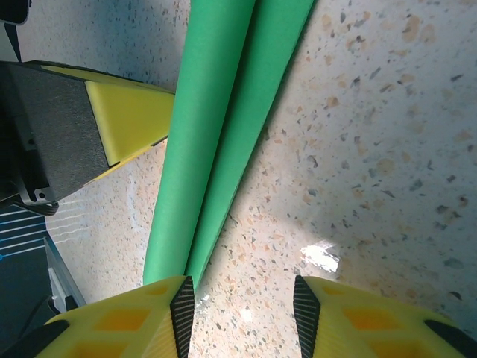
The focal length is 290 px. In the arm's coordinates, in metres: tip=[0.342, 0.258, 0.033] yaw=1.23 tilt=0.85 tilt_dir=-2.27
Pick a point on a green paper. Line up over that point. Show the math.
Green paper: at (218, 29)
Going straight down, the gripper lands at: (293, 264)
Error right in the picture ≈ -0.012 m
Error up in the picture ≈ 0.082 m
Picture right, in the arm's axes = (cos(yaw), sin(yaw)) = (cos(1.23), sin(1.23)) = (0.334, 0.942)
Picture up, in the arm's axes = (-sin(yaw), cos(yaw)) = (-0.942, 0.334)
Move = error right × picture right + error up × picture up = -0.012 × (0.334, 0.942) + 0.082 × (-0.942, 0.334) = (-0.081, 0.016) m
Goal = tip + move = (0.342, 0.258) + (-0.081, 0.016) = (0.261, 0.274) m
Distance to move = √((-0.081)² + 0.016²) = 0.083 m
Lined up before moving (within 0.02 m)? 0.083 ≥ 0.02, so no
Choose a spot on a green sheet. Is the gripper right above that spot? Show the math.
Green sheet: at (277, 22)
Going straight down, the gripper lands at: (293, 264)
Error right in the picture ≈ -0.002 m
Error up in the picture ≈ 0.084 m
Picture right, in the arm's axes = (cos(yaw), sin(yaw)) = (cos(1.23), sin(1.23)) = (0.334, 0.942)
Picture up, in the arm's axes = (-sin(yaw), cos(yaw)) = (-0.942, 0.334)
Move = error right × picture right + error up × picture up = -0.002 × (0.334, 0.942) + 0.084 × (-0.942, 0.334) = (-0.080, 0.026) m
Goal = tip + move = (0.342, 0.258) + (-0.080, 0.026) = (0.262, 0.284) m
Distance to move = √((-0.080)² + 0.026²) = 0.084 m
Lined up (within 0.02 m)? 0.084 ≥ 0.02, so no
